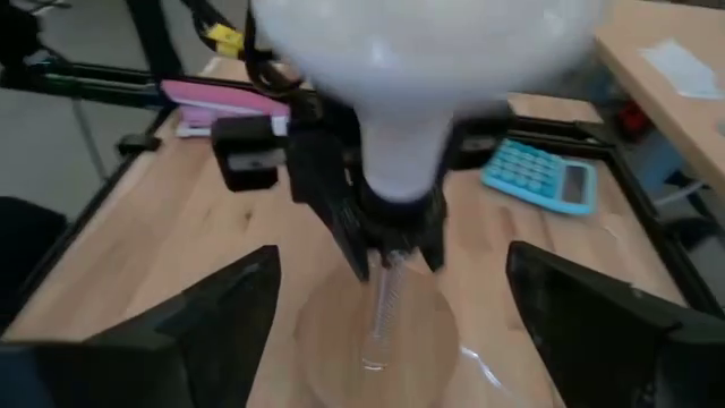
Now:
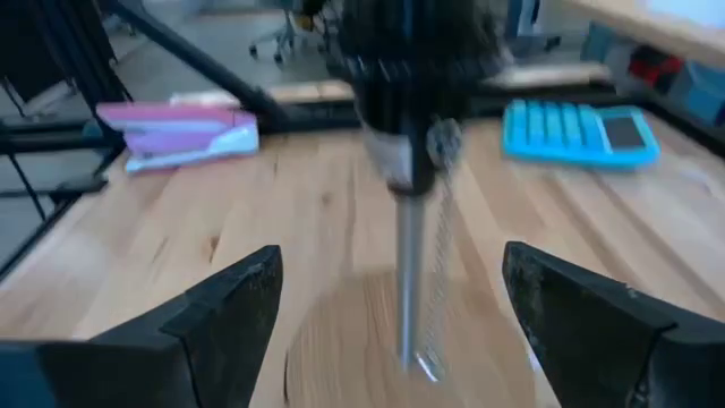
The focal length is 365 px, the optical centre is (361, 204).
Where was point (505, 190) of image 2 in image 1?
[471, 215]
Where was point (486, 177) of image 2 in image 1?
[461, 200]
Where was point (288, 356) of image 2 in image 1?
[296, 311]
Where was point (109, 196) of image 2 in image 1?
[164, 156]
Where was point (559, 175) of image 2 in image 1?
[515, 209]
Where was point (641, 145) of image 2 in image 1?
[582, 200]
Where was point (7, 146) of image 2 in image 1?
[74, 90]
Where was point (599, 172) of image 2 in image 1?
[545, 213]
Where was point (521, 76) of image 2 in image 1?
[519, 104]
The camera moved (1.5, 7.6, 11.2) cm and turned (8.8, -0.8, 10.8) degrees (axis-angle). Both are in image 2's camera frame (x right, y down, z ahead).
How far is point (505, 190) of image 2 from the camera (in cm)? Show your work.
Match in image 1: (471, 215)
Lens distortion: small
With the camera's turn undone = (471, 215) rotated by (-8.8, 0.8, -10.8) degrees = (483, 250)
Parallax in y = 250 − 190 = 60 px
Pixels from centre = 250 − 204 = 46 px
Depth = (focal length × move down − pixels from centre × move ahead) ÷ parallax = (365 × 7.6 − 46 × 11.2) ÷ 60 = (2774 − 515.2) ÷ 60 = 2258.8 ÷ 60 = 37.6 cm
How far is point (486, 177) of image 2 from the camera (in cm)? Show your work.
Match in image 1: (461, 200)
Lens distortion: small
With the camera's turn undone = (461, 200) rotated by (-8.8, 0.8, -10.8) degrees = (470, 237)
Parallax in y = 237 − 177 = 60 px
Pixels from centre = 237 − 204 = 33 px
Depth = (focal length × move down − pixels from centre × move ahead) ÷ parallax = (365 × 7.6 − 33 × 11.2) ÷ 60 = (2774 − 369.6) ÷ 60 = 2404.4 ÷ 60 = 40.1 cm
